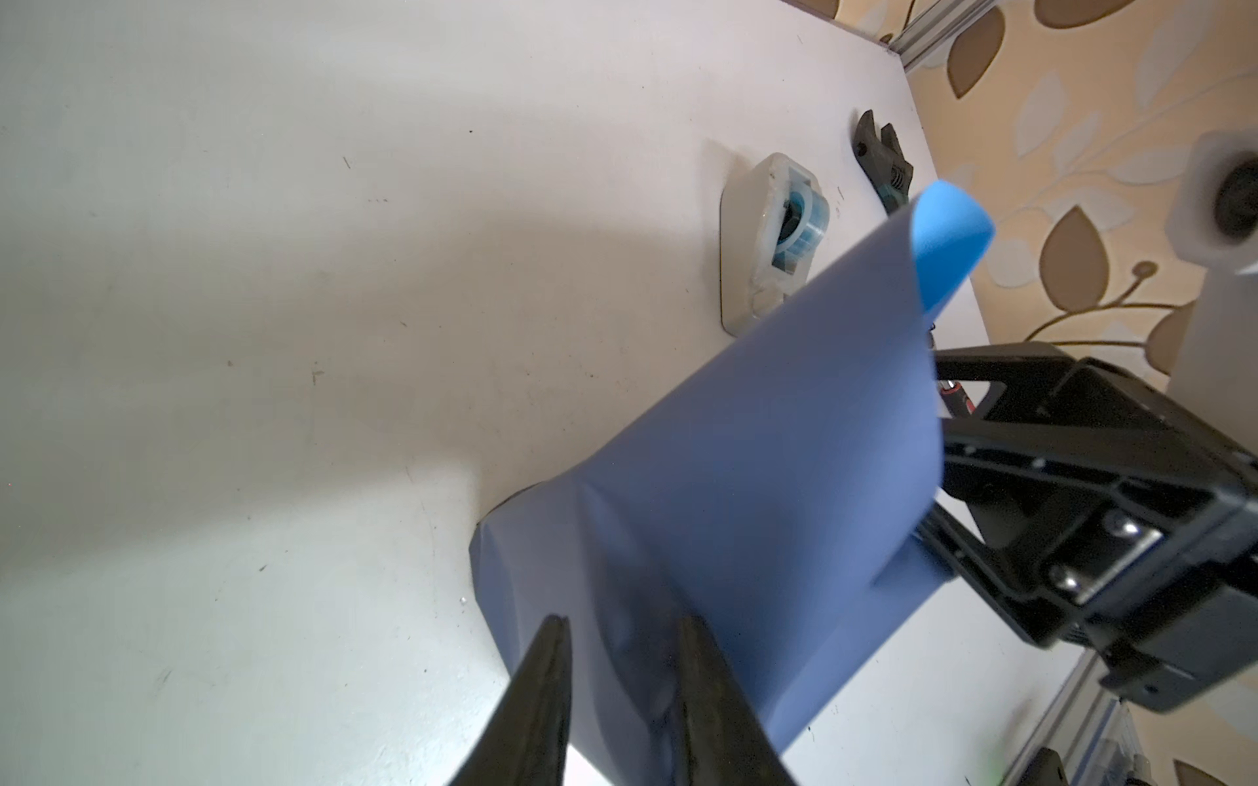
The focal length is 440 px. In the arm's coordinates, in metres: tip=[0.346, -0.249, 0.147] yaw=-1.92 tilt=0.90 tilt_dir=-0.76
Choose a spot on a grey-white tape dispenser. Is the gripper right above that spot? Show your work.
Grey-white tape dispenser: pixel (768, 251)
Spot straight below the gripper: (624, 645)
Offset right in the picture ≈ 0.154 m
Offset up in the picture ≈ 0.200 m
Picture right, in the arm's axes = (cos(yaw), sin(yaw)) = (cos(-1.92), sin(-1.92)) = (-0.342, -0.940)
Picture up, in the arm's axes = (-sin(yaw), cos(yaw)) = (0.940, -0.342)
Move = offset right × picture right + offset up × picture up = 0.154 × (-0.342, -0.940) + 0.200 × (0.940, -0.342) = (0.135, -0.213) m
New position = tip + move = (0.346, -0.249) + (0.135, -0.213) = (0.481, -0.462) m
Distance to move = √(0.135² + (-0.213)²) = 0.252 m
Lined up (within 0.02 m)? 0.252 ≥ 0.02, so no
